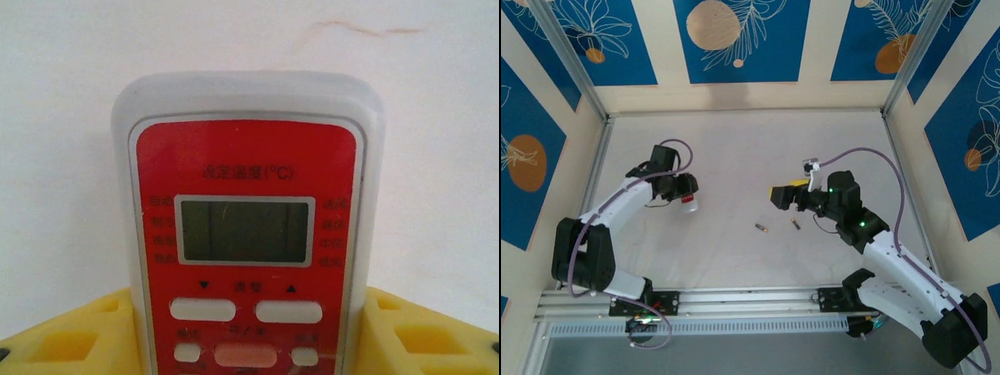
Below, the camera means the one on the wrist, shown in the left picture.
What distance is the remote control at <244, 233> from the camera at? Answer in centimetres.
Answer: 7.3 centimeters.
Given 5 centimeters, is the point at <322, 191> nearer the camera than that?
Answer: Nope.
Tell me the distance from the viewpoint to the point at <336, 317>. Answer in centimetres.
Answer: 7.9 centimeters.
The point at <66, 339>: more than 3 centimeters from the lens or not?
Answer: Yep.
How far off is the point at <234, 46> from whoever took this picture? Answer in centimetres.
Answer: 17.1 centimeters.
I'd like the distance from the camera to the point at <4, 155>. Answer in centimetres.
Answer: 14.4 centimeters.
Please report the distance between the lens and the point at <58, 237>. Answer in centimetres.
Answer: 15.5 centimeters.
